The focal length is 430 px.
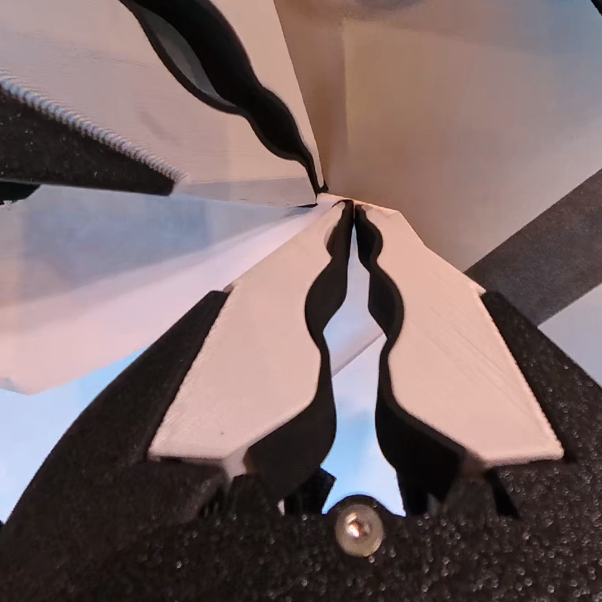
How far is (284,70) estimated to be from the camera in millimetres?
109

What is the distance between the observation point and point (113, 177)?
0.081 m

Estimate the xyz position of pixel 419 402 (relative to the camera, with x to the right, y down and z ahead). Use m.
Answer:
(0.020, 0.016, 0.072)

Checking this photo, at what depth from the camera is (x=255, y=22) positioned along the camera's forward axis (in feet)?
0.322

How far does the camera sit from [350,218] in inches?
5.14

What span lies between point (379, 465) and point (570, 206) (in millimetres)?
121

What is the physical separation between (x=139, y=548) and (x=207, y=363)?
0.032 meters

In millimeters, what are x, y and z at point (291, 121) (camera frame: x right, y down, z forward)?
(-2, -51, 115)

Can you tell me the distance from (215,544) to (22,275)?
0.155 meters

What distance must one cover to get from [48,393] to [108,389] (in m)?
0.133

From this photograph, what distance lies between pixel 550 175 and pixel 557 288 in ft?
0.132

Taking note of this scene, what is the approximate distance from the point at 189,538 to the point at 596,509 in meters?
0.053

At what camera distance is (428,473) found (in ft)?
0.238

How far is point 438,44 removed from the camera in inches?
5.10

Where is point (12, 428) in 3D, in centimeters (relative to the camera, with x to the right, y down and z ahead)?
(-11.7, 5.0, 20.3)

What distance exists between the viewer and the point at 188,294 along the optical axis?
171 millimetres

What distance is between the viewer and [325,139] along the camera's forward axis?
146 mm

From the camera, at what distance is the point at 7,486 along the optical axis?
0.211m
